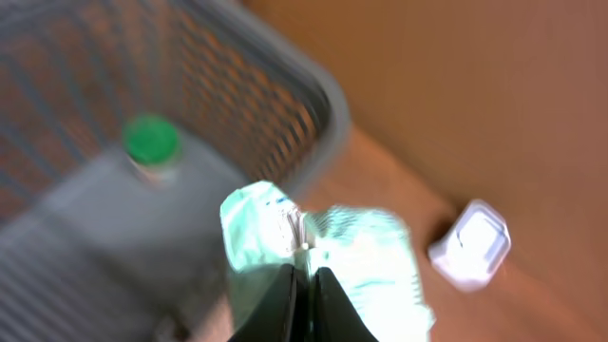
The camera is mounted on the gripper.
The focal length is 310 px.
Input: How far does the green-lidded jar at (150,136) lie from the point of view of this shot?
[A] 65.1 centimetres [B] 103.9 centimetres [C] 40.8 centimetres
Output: [C] 40.8 centimetres
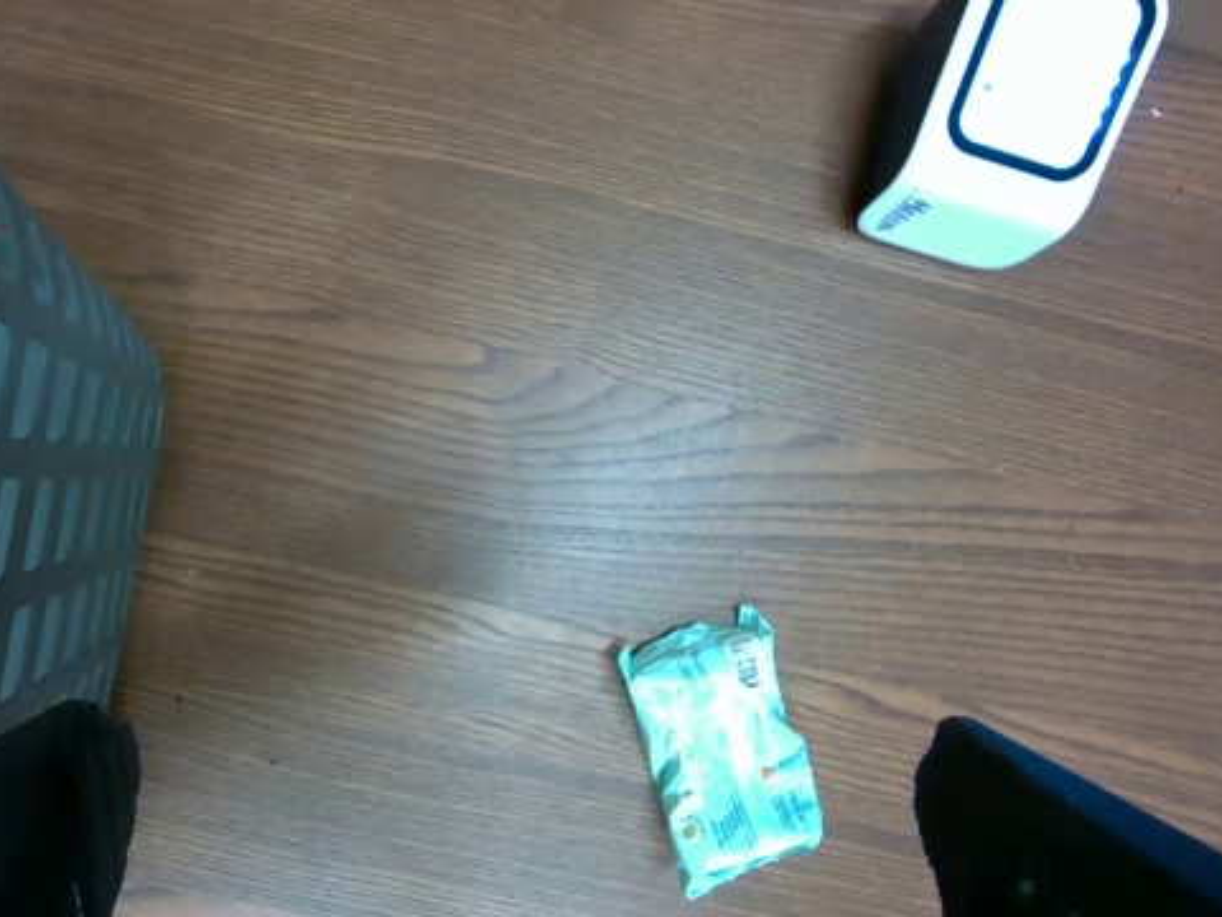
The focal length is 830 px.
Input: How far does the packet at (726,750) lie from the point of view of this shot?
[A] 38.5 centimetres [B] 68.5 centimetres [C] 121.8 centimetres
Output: [A] 38.5 centimetres
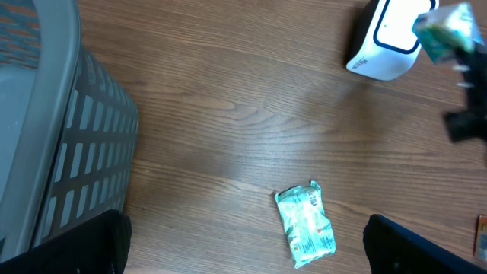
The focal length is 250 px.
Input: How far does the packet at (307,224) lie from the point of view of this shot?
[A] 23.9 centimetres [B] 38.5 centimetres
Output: [B] 38.5 centimetres
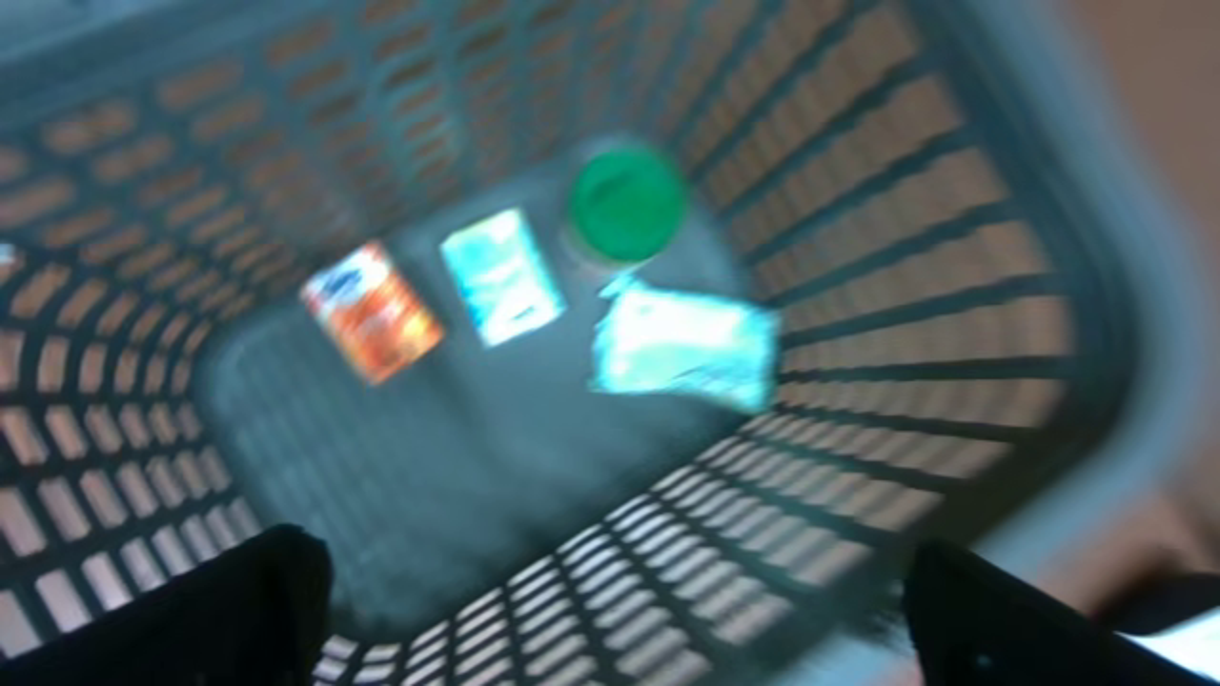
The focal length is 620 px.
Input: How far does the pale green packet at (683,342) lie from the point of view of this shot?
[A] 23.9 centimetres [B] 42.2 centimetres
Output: [B] 42.2 centimetres
